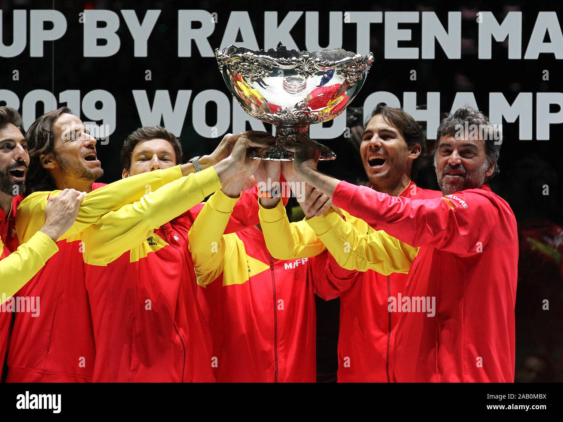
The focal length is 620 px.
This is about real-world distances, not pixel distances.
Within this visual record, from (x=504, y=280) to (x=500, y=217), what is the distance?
0.35m

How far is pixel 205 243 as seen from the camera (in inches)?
147

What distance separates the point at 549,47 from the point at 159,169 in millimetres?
2950

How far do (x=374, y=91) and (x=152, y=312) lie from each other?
225cm

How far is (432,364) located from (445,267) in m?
0.55

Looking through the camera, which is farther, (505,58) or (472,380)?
(505,58)

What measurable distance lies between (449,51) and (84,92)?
268 centimetres

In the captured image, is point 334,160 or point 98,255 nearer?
point 98,255

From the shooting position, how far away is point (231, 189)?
12.0 feet

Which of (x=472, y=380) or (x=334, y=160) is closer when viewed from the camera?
(x=472, y=380)

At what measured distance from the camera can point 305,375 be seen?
3988 millimetres

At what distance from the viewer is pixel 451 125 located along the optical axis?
3651 millimetres

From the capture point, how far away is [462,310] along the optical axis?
339 cm

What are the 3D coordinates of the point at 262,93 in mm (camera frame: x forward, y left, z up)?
(3324, 103, 626)

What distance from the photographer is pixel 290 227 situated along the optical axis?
153 inches

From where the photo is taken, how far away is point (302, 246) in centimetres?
402

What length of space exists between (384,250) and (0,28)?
3.16 m

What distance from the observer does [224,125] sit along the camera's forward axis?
4.63 meters

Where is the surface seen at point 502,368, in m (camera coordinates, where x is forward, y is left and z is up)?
(3.45, -1.22, -0.87)

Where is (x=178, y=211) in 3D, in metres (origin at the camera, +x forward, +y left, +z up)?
(3.50, 0.58, 0.00)

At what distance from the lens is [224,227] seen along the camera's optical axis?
3.74 m
